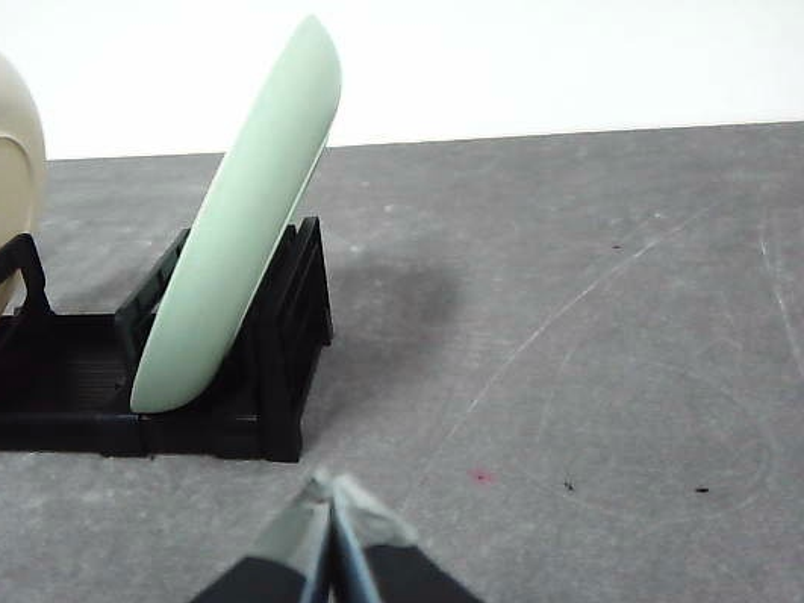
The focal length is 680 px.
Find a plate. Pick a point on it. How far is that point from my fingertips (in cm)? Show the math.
Where the fingertips would meet: at (332, 493), depth: about 13.4 cm
Plate: at (262, 178), depth: about 24.4 cm
Ahead = object depth - fingertip depth = 24.4 - 13.4 = 11.0 cm
Right of the fingertips: about -2.5 cm
Down from the fingertips: about -9.2 cm
Straight-line distance = sqrt(ahead^2 + right^2 + down^2) = sqrt(11.0^2 + (-2.5)^2 + (-9.2)^2) = 14.6 cm
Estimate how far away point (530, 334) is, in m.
0.395
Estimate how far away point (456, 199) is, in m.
0.579
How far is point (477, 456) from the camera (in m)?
0.314
